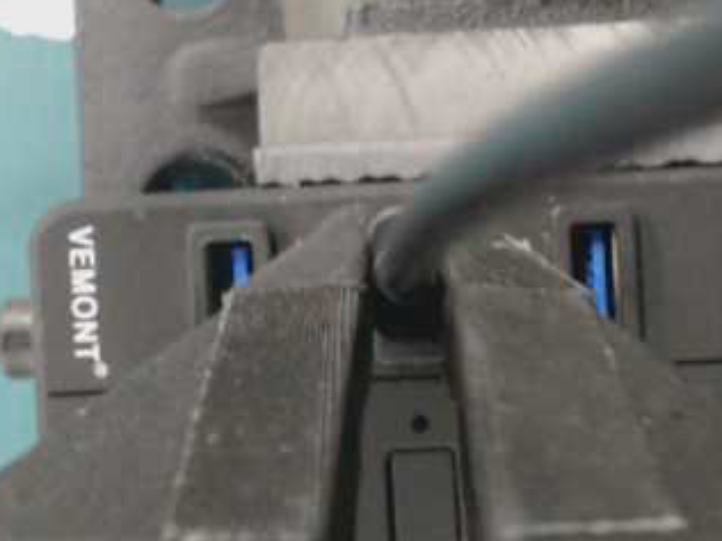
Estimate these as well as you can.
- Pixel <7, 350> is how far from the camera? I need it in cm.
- roughly 17.9 cm
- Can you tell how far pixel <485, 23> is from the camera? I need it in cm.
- roughly 17.5 cm
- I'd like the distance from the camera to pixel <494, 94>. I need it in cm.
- roughly 17.3 cm
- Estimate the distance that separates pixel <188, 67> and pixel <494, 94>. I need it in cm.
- roughly 6.1 cm
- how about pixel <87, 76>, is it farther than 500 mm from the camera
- no
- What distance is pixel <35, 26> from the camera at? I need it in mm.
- roughly 231 mm
